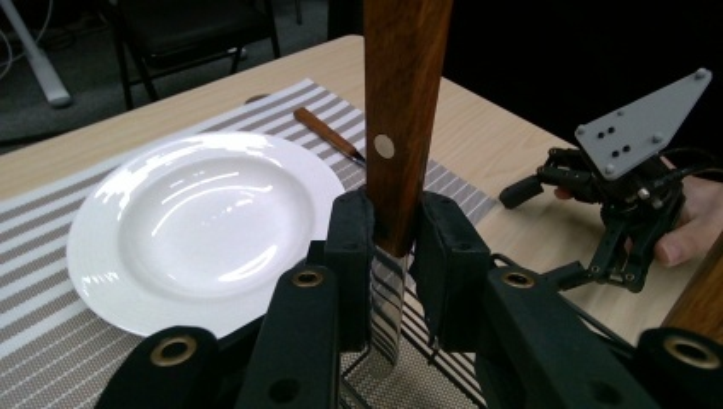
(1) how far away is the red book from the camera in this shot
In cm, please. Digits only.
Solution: no red book in view
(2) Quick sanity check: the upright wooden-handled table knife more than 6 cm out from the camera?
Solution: yep
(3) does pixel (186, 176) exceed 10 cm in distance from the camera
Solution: yep
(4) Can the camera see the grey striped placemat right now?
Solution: yep
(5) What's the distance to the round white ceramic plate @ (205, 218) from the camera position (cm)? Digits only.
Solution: 32.4
